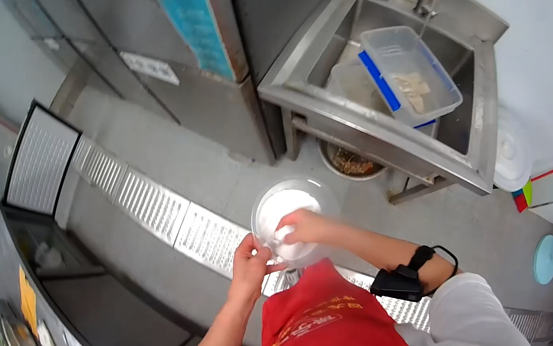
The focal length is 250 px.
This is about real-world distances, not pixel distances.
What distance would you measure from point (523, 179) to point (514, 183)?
3.11 inches

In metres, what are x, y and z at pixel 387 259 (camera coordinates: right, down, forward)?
(0.163, 0.132, 0.325)

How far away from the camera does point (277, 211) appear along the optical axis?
1.569 feet

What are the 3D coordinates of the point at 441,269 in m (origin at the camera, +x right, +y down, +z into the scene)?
(0.233, 0.144, 0.275)

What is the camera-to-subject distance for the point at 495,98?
0.562 meters

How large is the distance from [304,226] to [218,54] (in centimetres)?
37.9

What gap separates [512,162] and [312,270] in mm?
1183

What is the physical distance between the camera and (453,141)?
79.4 centimetres

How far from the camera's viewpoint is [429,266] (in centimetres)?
28.6

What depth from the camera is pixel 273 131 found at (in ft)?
3.072

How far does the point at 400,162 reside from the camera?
2.624 ft

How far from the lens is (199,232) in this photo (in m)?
1.372

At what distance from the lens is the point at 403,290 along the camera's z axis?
0.267 meters

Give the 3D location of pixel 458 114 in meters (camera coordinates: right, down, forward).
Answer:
(0.715, -0.238, 0.756)

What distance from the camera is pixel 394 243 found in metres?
0.323

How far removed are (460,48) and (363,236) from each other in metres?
0.998

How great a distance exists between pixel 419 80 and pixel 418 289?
0.759m
